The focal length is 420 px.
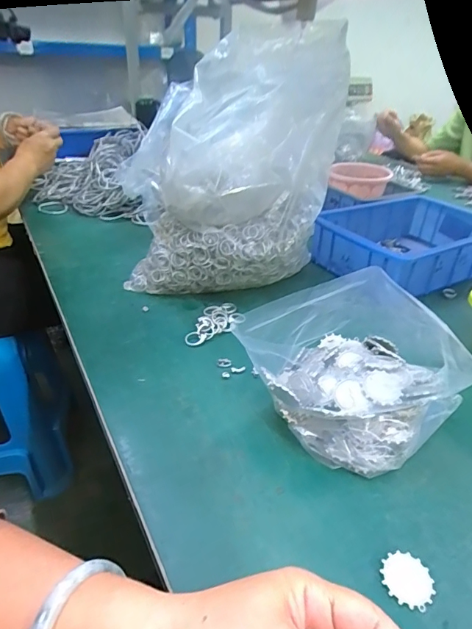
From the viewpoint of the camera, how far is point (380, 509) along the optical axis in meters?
0.337

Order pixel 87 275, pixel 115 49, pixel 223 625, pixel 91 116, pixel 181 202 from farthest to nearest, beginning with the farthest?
pixel 115 49 → pixel 91 116 → pixel 87 275 → pixel 181 202 → pixel 223 625

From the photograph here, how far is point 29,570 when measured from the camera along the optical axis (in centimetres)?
21.7

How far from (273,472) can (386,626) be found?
0.176 m

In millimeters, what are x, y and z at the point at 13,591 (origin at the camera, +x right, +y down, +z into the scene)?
(-110, 137, 206)

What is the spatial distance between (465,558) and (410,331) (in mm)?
179

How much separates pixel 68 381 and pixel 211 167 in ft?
3.178

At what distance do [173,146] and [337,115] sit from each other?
0.224m

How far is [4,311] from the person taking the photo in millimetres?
918

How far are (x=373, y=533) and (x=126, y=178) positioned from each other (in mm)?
680

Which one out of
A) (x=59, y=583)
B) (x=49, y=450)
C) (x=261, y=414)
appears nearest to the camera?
(x=59, y=583)

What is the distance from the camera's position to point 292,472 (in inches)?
14.23

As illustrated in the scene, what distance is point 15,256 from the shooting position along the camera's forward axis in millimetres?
928

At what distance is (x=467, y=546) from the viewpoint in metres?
0.313

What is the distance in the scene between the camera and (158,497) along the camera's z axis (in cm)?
33.3

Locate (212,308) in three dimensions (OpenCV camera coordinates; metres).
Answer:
(-0.032, -0.008, 0.573)

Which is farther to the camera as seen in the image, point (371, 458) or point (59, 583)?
point (371, 458)

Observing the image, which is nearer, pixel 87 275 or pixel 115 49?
pixel 87 275

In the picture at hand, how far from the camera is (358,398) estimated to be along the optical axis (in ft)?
1.158

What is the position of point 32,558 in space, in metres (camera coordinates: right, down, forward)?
(-0.109, 0.131, 0.224)

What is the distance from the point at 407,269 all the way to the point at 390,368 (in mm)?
264

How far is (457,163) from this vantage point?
1.218 metres

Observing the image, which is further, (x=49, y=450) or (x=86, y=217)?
(x=49, y=450)
